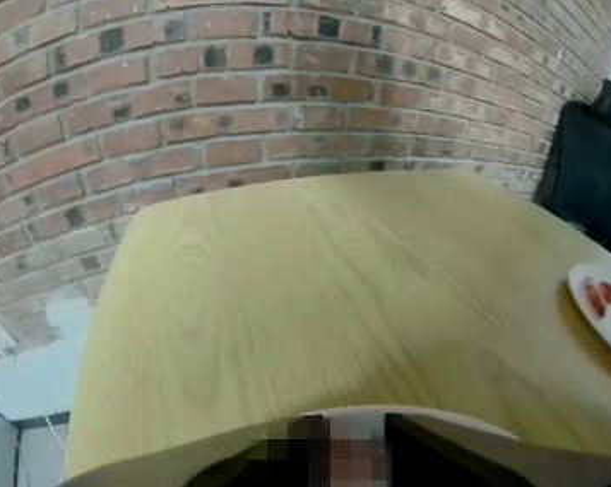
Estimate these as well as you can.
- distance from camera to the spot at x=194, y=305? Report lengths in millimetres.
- 186 mm
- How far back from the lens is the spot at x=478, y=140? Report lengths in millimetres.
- 666 mm
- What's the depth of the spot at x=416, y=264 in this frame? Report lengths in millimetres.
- 215 mm
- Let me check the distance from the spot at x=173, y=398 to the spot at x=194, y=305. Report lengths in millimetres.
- 74 mm
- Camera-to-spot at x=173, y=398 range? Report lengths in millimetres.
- 124 mm
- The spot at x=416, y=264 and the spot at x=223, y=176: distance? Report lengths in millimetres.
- 459 mm
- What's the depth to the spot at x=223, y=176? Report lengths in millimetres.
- 548 mm
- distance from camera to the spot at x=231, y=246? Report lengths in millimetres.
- 247 mm
